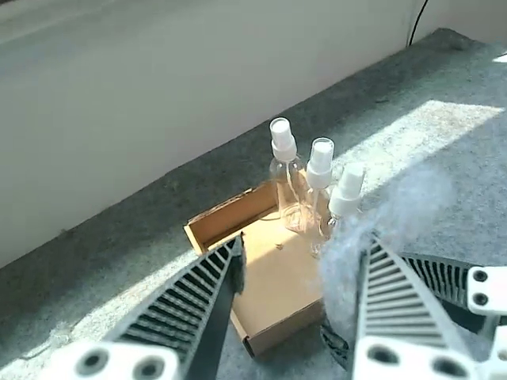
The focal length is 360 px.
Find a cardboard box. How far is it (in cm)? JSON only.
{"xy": [279, 304], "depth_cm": 33.2}
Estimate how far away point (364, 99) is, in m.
0.511
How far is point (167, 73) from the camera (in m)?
0.462
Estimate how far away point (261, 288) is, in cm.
34.7
